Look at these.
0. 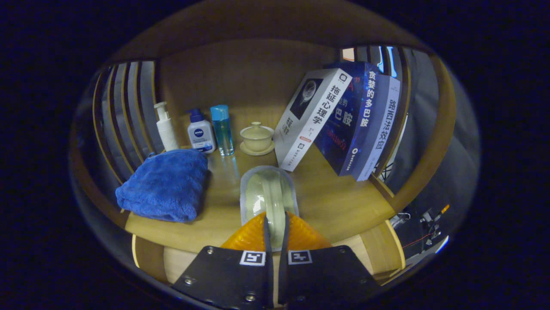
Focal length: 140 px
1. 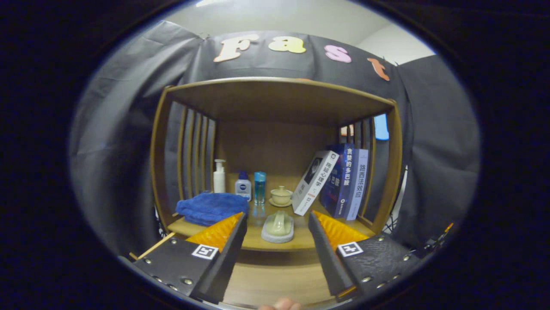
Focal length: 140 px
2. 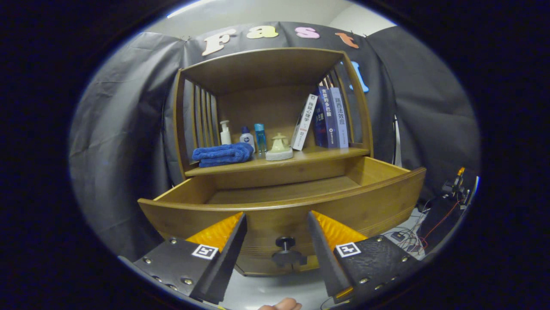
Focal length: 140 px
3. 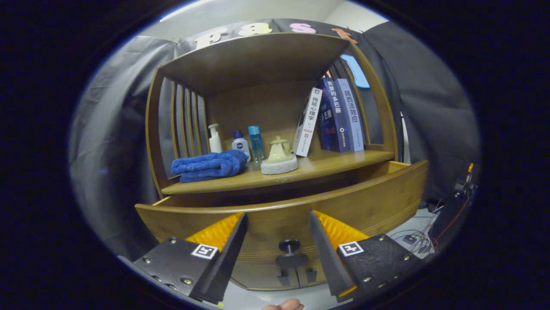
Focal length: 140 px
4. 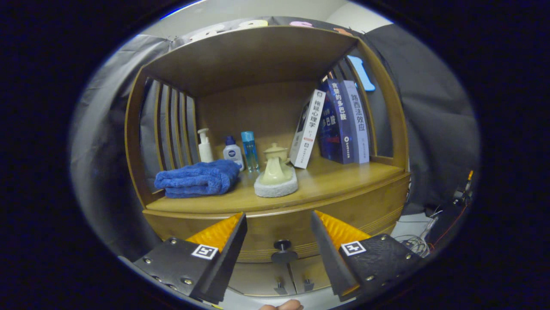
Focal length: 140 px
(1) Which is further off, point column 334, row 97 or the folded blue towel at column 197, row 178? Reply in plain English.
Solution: I think point column 334, row 97.
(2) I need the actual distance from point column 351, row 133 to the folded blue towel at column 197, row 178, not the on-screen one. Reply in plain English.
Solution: Just about 36.5 centimetres.
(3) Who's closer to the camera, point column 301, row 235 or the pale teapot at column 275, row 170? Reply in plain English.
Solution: Pretty sure it's point column 301, row 235.
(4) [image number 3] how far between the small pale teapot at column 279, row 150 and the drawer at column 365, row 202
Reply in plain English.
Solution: Looks like 18.2 centimetres.
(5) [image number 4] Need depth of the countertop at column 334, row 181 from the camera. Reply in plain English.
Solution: 23.1 centimetres.
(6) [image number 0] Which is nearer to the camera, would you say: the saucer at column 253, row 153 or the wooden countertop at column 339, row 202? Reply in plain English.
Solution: The wooden countertop is closer.
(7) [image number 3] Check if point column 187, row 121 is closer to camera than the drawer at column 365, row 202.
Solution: no
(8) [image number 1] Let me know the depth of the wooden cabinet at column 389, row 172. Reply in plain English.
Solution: 25.6 centimetres or so.
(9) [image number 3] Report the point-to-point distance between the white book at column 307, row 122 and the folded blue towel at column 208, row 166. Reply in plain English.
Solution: Around 29.9 centimetres.
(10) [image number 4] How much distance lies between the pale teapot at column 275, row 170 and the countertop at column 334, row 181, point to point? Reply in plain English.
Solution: Roughly 10.7 centimetres.
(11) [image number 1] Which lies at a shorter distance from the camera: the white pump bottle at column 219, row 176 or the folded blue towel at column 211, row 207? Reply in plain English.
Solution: The folded blue towel is nearer.
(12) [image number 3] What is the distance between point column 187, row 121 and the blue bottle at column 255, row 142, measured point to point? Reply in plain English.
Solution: Just about 26.0 centimetres.
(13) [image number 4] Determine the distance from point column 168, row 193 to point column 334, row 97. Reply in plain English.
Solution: I'd say 47.3 centimetres.
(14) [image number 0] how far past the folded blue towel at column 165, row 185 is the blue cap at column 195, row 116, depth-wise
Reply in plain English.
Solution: Approximately 11.5 centimetres.
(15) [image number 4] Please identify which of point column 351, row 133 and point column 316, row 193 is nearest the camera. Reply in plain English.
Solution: Point column 316, row 193 is nearer.
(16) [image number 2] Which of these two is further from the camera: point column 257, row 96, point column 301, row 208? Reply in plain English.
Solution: Point column 257, row 96 is more distant.
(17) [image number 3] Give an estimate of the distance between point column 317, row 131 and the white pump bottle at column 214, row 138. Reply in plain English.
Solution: I'd say 40.1 centimetres.
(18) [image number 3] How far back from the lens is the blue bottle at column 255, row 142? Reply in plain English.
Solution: 48.7 centimetres, roughly.
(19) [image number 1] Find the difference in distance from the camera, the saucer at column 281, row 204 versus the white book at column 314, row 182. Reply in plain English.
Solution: My estimate is 7.5 centimetres.
